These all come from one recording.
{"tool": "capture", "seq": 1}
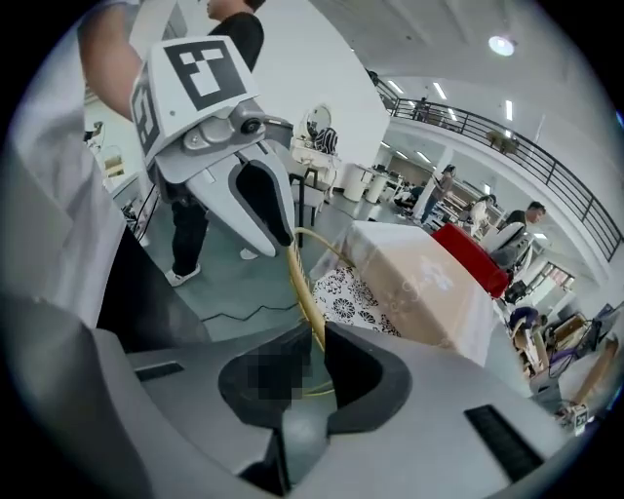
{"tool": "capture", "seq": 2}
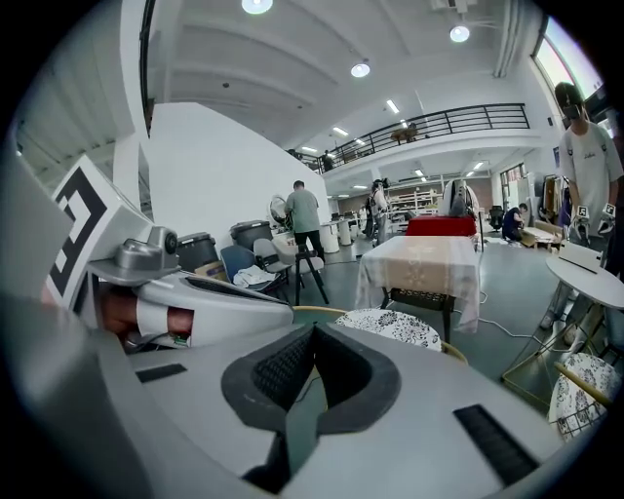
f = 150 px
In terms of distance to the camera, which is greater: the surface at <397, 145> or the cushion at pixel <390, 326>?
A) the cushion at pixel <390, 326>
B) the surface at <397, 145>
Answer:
B)
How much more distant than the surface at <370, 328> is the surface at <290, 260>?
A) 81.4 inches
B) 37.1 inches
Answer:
B)
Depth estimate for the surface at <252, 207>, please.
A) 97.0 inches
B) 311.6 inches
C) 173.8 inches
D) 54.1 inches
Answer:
A)
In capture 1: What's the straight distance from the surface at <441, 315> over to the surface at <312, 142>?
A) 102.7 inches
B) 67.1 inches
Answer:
A)
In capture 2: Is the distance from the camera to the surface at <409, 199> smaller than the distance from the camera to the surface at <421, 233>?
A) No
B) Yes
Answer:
A)
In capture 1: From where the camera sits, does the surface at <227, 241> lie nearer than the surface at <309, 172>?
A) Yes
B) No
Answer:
A)
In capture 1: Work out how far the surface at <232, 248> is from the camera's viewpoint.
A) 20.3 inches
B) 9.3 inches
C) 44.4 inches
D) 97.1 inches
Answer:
C)
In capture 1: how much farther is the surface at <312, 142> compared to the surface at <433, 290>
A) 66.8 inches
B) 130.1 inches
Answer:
A)
